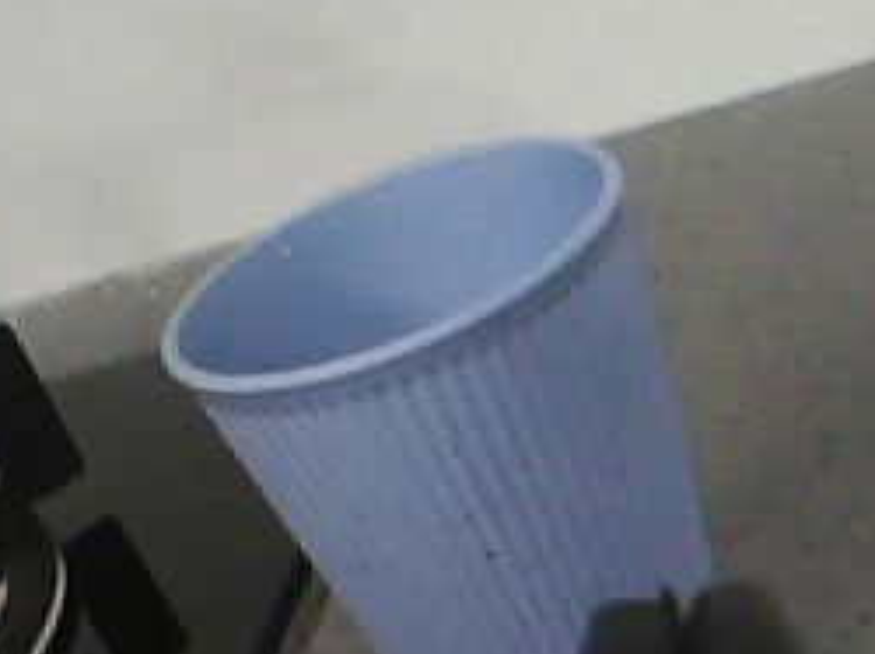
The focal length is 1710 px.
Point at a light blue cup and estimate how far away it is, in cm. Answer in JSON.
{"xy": [428, 361], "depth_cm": 25.8}
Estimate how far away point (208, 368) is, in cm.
28.7
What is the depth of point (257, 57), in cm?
61.5
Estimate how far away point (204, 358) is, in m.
0.29
